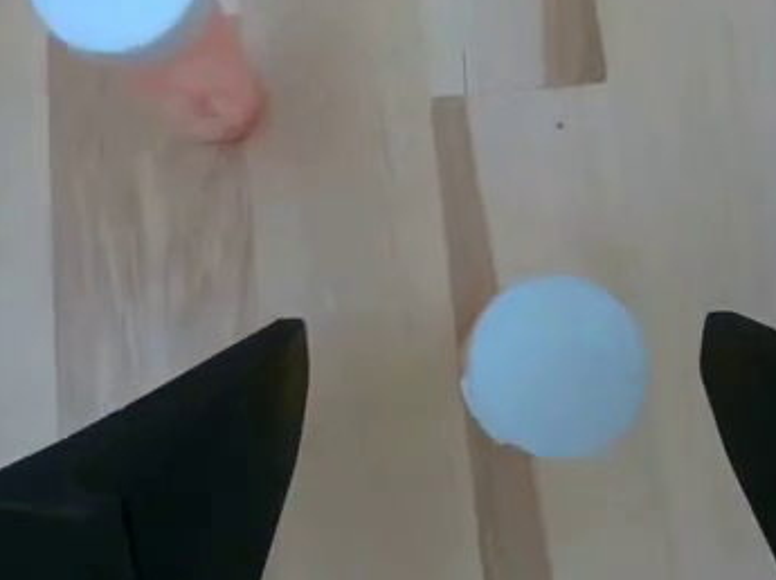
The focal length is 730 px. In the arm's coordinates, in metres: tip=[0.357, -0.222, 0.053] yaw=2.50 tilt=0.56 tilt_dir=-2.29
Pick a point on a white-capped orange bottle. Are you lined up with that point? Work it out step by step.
White-capped orange bottle: at (556, 367)
Where the gripper would land: (501, 348)
Offset right in the image ≈ 0.007 m
Offset up in the image ≈ -0.003 m
Image right, in the arm's axes = (cos(yaw), sin(yaw)) = (cos(2.50), sin(2.50)) = (-0.801, 0.598)
Image up, in the arm's axes = (-sin(yaw), cos(yaw)) = (-0.598, -0.801)
Move = offset right · image right + offset up · image up = 0.007 · (-0.801, 0.598) + (-0.003) · (-0.598, -0.801) = (-0.004, 0.007) m
Target = tip + move = (0.357, -0.222) + (-0.004, 0.007) = (0.353, -0.215) m
Length of the move = √((-0.004)² + 0.007²) = 0.008 m
Lined up (within 0.02 m)? 0.008 < 0.02, so yes
